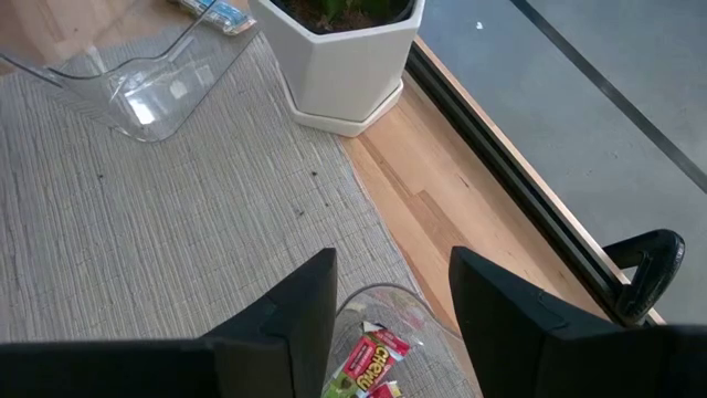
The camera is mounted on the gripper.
Q1. By how much, and which way, is the red wrapper at (370, 359) off to the side of the gripper in metres? Answer in JSON. Count right as positive.
A1. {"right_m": -0.003}

Q2. tcp to the red wrapper at (370, 359) along the approach axis, how far
Report lengths in metres. Answer in JSON.
A2. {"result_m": 0.111}

Q3. My camera shows the red wrapper at (370, 359); should I move up or down in this frame to point straight at it? Answer in JSON.
A3. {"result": "down"}

